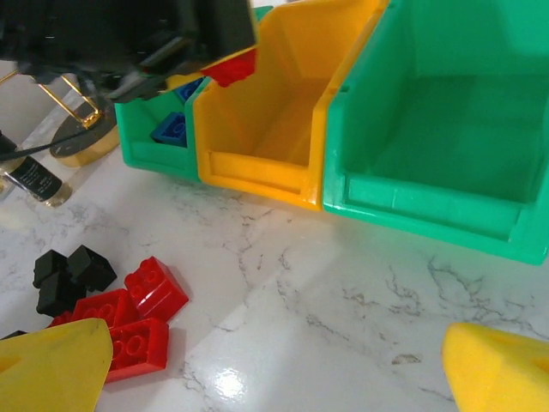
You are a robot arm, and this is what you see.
If I crop a thin strip at a time from the left side, which of the red lego at (x=159, y=298) or the small bottle at (x=23, y=172) stays in the picture longer?
the red lego

If the photo is flipped horizontally, on which side of the red lego at (x=159, y=298) would the small bottle at (x=23, y=172) appear: left or right?
right

Leaving out the nearer of the small bottle at (x=23, y=172) and the red lego at (x=159, y=298) to the camera, is the small bottle at (x=23, y=172) the one left?
yes

